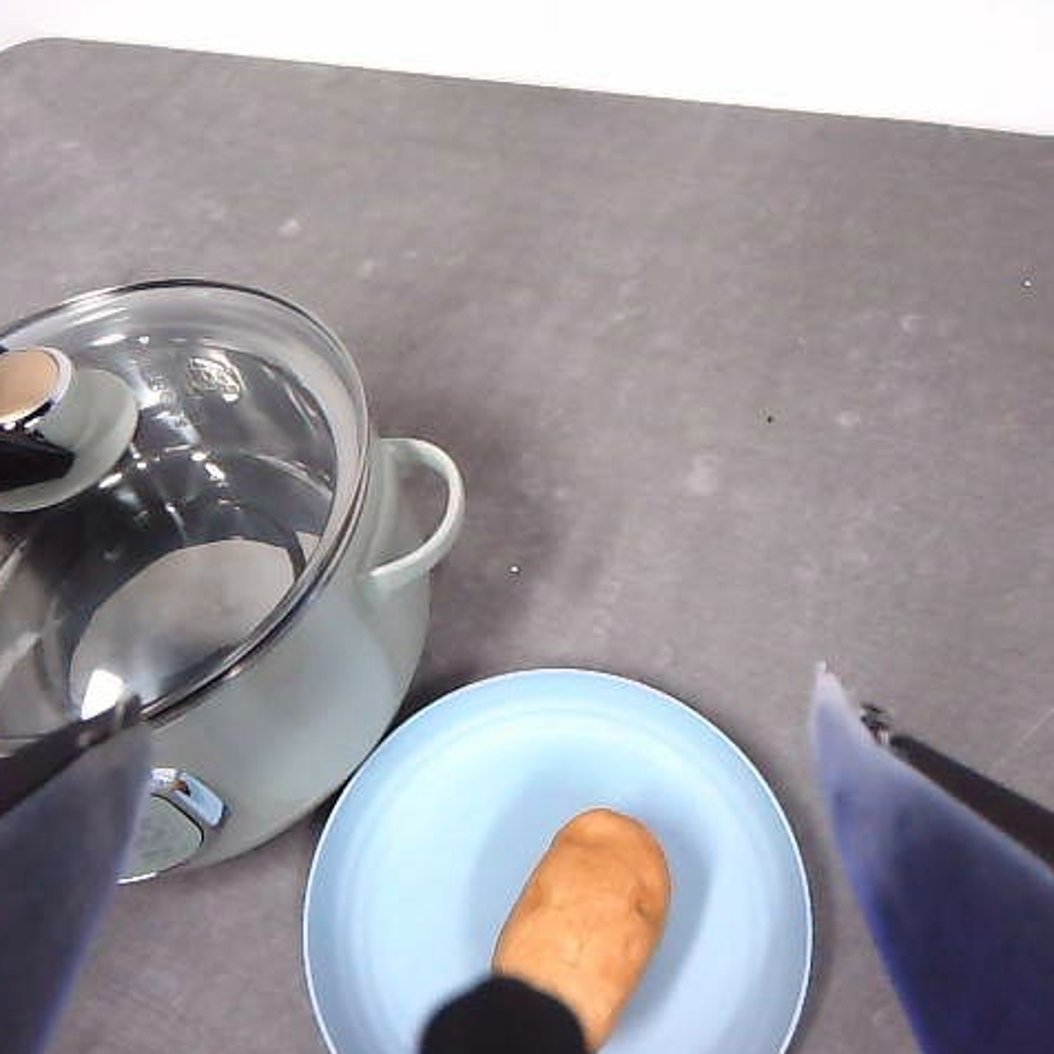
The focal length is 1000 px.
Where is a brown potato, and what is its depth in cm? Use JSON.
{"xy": [585, 924], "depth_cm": 35.6}
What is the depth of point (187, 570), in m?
0.53
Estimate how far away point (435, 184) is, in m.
0.71
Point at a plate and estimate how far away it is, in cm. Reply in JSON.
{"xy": [441, 824], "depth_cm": 43.8}
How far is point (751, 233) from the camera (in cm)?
63.1
